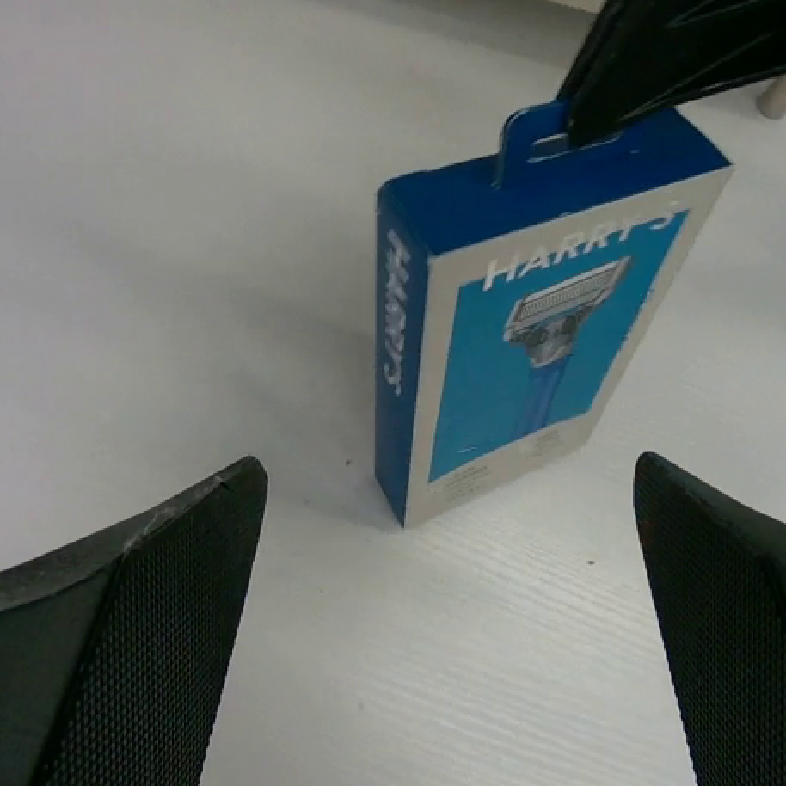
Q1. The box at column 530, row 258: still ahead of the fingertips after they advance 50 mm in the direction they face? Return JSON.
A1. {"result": true}

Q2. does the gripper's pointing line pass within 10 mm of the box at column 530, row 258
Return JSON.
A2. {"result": false}

